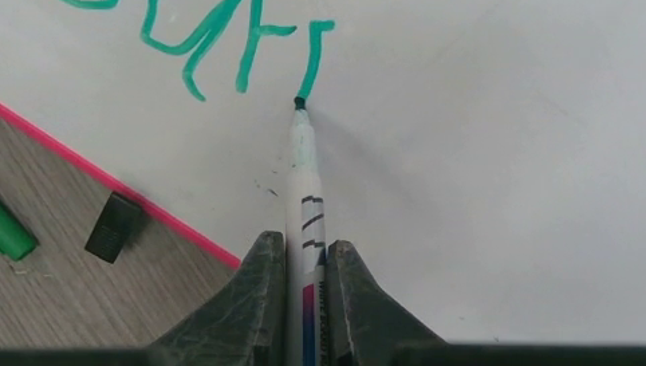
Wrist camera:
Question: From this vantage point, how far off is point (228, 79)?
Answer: 18.1 centimeters

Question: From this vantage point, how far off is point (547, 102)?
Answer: 15.6 centimeters

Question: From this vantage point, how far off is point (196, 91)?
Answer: 18.7 centimeters

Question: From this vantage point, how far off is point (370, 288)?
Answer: 10.8 centimeters

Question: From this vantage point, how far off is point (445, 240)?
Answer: 19.3 centimeters

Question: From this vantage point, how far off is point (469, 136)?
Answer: 16.8 centimeters

